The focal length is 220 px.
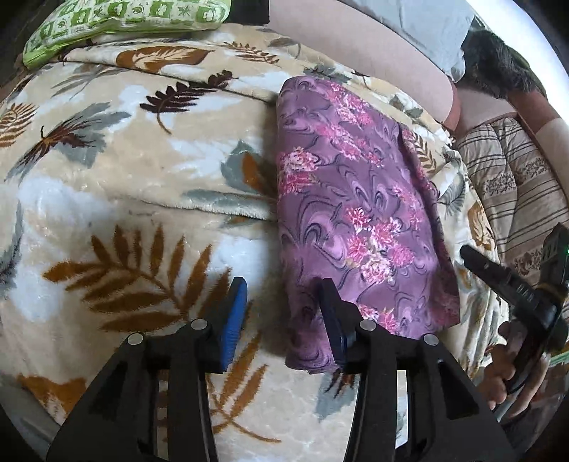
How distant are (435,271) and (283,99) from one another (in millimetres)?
243

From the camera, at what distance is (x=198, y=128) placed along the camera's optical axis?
0.642ft

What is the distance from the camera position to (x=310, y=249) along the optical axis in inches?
5.21

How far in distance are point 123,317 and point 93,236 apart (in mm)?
62

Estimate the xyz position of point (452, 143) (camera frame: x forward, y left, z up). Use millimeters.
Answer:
(533, -586, 308)

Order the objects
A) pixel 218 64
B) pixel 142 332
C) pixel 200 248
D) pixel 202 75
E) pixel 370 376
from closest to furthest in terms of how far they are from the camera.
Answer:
pixel 370 376, pixel 142 332, pixel 200 248, pixel 202 75, pixel 218 64

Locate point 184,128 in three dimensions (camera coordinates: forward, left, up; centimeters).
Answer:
(19.0, 9.9, 10.7)

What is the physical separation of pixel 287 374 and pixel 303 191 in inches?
5.06

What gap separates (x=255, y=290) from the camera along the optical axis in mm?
148

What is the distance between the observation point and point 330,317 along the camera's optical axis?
0.091 metres

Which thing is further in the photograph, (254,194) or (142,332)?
(254,194)

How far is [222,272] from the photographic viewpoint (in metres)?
0.144

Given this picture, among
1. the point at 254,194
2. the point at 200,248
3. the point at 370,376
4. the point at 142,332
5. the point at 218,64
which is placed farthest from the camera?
the point at 218,64

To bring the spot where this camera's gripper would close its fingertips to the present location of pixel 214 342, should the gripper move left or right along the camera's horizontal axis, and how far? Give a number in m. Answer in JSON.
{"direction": "left", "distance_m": 0.024}

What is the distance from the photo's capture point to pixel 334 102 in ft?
0.691

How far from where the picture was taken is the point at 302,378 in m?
0.131

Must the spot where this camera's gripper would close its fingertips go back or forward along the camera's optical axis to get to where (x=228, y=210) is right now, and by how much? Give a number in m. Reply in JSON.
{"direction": "forward", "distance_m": 0.029}

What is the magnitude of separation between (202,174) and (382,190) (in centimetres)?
15.9

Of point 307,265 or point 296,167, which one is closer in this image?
point 307,265

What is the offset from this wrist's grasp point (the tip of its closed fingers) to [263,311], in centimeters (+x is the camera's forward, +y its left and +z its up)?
(1.3, 1.2, -1.8)

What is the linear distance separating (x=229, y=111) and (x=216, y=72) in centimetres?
9.5

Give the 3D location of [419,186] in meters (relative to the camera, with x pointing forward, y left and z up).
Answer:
(0.239, -0.178, 0.060)

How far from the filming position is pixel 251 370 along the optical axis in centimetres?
12.2

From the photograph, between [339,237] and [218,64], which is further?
[218,64]

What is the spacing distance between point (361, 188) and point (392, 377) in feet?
0.478

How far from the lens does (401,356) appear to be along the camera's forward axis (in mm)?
63

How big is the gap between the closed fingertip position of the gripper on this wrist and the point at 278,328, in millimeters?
33
